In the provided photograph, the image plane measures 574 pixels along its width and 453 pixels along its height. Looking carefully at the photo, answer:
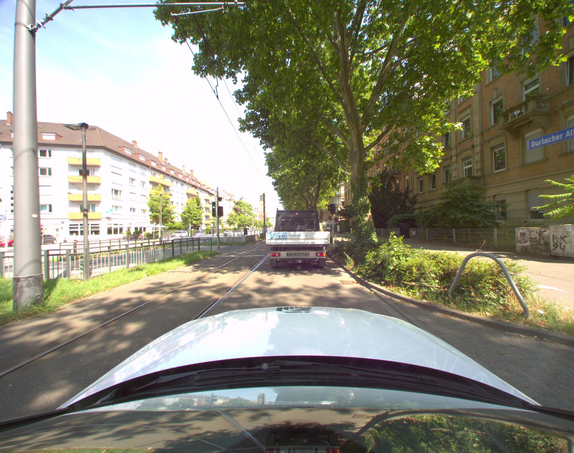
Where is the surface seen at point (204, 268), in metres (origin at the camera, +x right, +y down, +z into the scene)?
(-3.32, 1.64, 8.25)

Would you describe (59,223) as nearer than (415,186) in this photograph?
No

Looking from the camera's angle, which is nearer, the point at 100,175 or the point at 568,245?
the point at 568,245

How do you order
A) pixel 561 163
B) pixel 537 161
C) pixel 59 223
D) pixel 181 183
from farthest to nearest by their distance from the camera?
1. pixel 181 183
2. pixel 59 223
3. pixel 537 161
4. pixel 561 163

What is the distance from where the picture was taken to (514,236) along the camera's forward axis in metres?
8.71

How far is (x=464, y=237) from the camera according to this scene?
13.2 m

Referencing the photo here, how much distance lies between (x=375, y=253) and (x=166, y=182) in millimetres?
56614

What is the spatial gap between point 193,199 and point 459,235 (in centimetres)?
5728

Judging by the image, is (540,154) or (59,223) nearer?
(540,154)

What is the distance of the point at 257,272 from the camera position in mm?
7249

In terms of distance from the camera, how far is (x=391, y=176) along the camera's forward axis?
25751 millimetres

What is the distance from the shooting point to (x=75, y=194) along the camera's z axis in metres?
33.8

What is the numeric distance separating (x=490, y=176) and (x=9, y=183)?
199 ft

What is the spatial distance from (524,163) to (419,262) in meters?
16.4

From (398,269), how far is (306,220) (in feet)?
16.0

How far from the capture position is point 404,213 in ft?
79.2

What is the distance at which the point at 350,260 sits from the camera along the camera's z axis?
27.3ft

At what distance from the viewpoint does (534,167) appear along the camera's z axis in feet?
44.6

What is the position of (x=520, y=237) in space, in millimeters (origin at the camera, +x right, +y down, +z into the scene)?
(9041, 484, 8453)

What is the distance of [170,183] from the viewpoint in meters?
53.1

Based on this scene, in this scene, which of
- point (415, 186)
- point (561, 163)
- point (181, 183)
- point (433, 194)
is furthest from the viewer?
point (181, 183)

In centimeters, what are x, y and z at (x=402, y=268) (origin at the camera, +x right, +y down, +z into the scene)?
(257, 98, 494)

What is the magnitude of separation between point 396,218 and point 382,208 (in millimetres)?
2920
